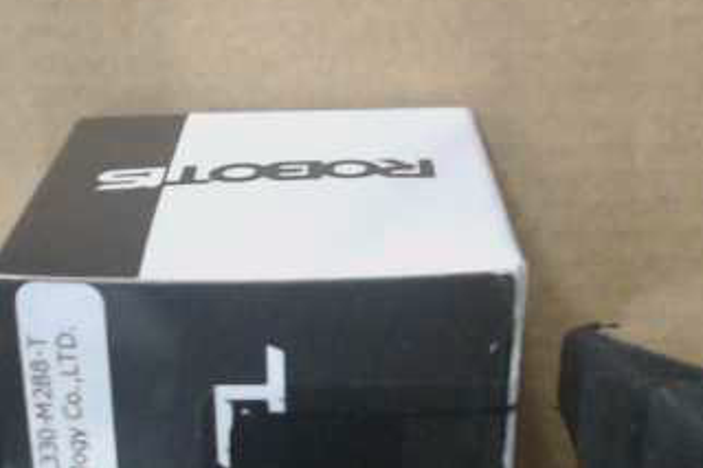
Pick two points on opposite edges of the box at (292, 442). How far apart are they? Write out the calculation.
True size ≈ 4.6 cm
Edge pixels: (1, 442), (510, 442)
Size in the image = 510 − 1 = 509 px
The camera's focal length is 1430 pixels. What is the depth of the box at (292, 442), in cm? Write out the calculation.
Distance from the camera = focal length × true size ÷ size in the image = 1430 × 4.6 ÷ 509 = 12.9 cm
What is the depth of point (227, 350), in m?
0.124
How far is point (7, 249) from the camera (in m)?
0.129
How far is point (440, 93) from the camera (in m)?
0.166
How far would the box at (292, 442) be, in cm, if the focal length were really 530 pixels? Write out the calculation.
Distance from the camera = focal length × true size ÷ size in the image = 530 × 4.6 ÷ 509 = 4.8 cm
